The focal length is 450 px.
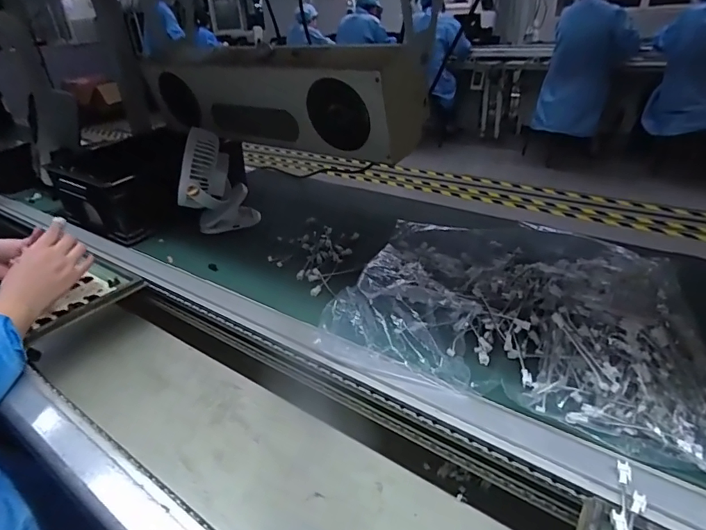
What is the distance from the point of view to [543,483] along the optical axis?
0.405 m

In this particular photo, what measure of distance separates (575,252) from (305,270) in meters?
0.385

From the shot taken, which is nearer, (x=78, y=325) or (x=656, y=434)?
(x=656, y=434)

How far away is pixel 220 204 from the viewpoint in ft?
2.706

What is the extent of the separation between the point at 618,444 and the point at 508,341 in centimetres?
14.6

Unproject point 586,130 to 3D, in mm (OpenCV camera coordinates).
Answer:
(1314, -759, 2583)

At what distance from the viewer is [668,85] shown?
235.5cm

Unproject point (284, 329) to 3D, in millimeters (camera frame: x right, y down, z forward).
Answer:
(-89, 83, 572)

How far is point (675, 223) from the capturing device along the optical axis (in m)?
2.062

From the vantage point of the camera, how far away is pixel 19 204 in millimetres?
1131

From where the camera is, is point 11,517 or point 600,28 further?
point 600,28

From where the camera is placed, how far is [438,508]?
1.579 feet

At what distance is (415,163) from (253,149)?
1.594m

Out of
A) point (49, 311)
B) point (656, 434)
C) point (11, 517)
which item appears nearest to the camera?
point (656, 434)

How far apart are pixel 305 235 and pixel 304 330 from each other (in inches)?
11.03

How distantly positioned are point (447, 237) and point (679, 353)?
0.339 m

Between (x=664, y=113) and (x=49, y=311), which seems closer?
(x=49, y=311)

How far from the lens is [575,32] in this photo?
2.445 meters

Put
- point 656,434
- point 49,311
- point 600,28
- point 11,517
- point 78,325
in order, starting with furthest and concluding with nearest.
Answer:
1. point 600,28
2. point 78,325
3. point 49,311
4. point 11,517
5. point 656,434

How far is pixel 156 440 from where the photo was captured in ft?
1.827

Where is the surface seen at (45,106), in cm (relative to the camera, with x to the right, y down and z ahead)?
(-72.4, -37.3, 101.6)

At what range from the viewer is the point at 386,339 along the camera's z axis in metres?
0.505

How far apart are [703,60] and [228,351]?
8.656 ft
